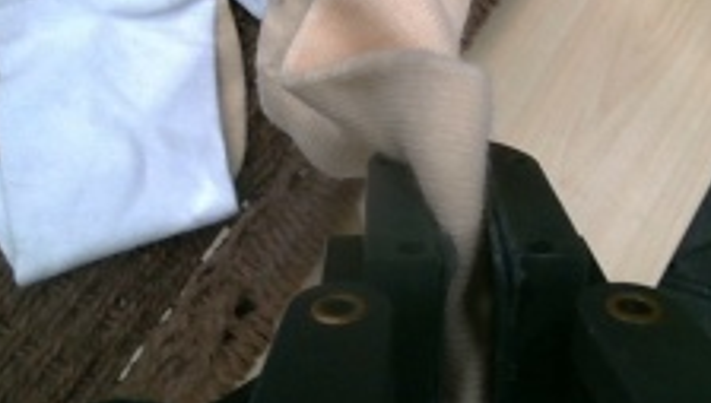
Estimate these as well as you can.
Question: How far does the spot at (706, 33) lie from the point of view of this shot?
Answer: 34.7 centimeters.

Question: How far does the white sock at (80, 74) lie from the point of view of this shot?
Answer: 25.1 centimeters.

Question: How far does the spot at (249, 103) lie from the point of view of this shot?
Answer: 28.2 centimeters.

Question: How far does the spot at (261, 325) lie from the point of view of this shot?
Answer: 17.6 centimeters.

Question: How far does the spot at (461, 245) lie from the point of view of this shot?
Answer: 8.8 centimeters.

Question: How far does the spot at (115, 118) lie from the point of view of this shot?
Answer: 25.2 centimeters.

